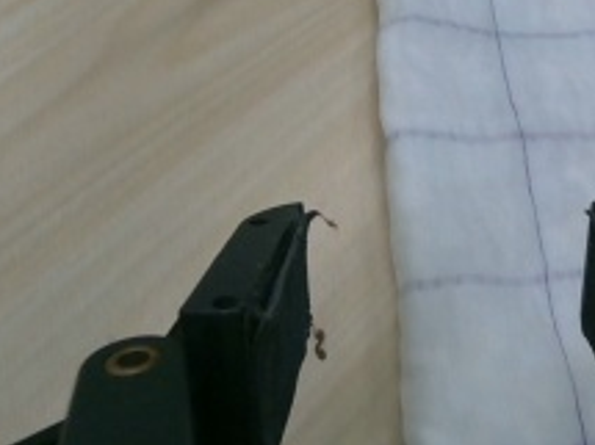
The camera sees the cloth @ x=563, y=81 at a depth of 0.20 metres.
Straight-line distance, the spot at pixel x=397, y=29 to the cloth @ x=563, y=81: 0.06 metres.
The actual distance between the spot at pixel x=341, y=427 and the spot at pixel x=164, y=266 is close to 0.06 metres.
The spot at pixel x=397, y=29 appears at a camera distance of 0.21 metres.
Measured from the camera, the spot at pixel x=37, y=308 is 0.17 metres away.
